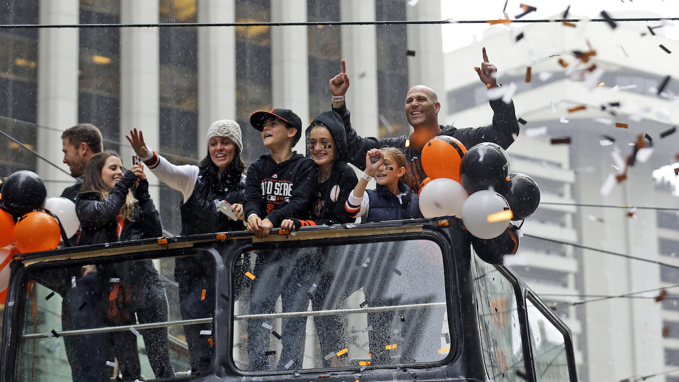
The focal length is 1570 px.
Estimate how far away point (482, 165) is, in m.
8.578
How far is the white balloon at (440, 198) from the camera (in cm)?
860.9
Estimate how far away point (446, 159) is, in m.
9.055
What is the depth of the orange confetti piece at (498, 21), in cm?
883.2
